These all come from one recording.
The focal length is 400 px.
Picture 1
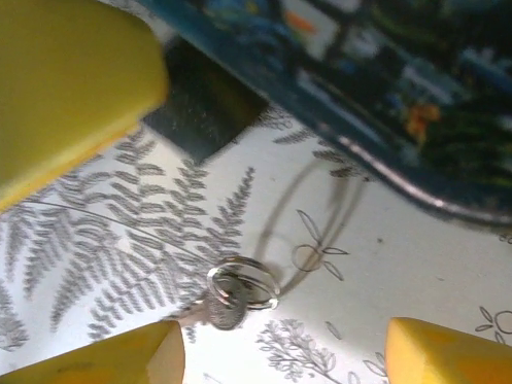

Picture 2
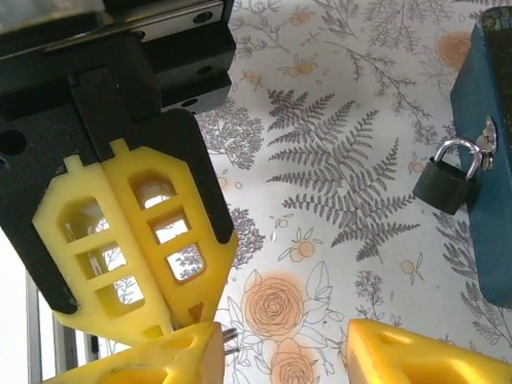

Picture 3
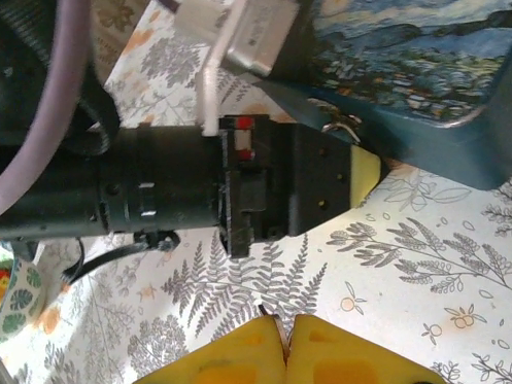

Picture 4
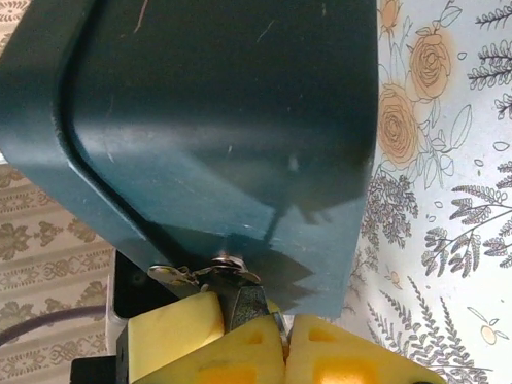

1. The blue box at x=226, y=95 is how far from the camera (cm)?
7cm
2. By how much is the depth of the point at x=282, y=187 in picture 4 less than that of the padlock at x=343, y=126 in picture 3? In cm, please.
14cm
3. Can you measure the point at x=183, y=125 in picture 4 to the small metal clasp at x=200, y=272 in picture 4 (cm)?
7cm
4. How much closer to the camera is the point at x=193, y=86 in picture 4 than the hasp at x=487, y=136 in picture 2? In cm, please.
14cm
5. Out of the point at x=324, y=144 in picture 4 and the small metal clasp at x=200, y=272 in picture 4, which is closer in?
The point at x=324, y=144 in picture 4
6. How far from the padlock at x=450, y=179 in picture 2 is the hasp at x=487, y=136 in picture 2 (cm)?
4cm
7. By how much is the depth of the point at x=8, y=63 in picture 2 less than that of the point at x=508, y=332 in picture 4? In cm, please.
6cm
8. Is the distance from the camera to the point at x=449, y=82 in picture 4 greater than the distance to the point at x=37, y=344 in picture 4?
No
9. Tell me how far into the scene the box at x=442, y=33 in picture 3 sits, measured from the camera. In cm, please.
18cm
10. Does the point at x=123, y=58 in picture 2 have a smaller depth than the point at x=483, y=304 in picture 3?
Yes
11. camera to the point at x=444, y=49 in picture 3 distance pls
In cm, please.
17cm
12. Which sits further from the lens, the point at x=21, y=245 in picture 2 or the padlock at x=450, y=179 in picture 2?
The padlock at x=450, y=179 in picture 2
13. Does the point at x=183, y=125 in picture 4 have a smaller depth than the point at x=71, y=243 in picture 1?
Yes
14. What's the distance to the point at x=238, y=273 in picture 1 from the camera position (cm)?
12cm
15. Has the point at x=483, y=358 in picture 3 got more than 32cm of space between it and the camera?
No
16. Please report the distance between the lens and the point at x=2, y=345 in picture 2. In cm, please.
28cm
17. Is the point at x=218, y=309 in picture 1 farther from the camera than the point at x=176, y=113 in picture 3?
No
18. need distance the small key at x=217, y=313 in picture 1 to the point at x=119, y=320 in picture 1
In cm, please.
4cm
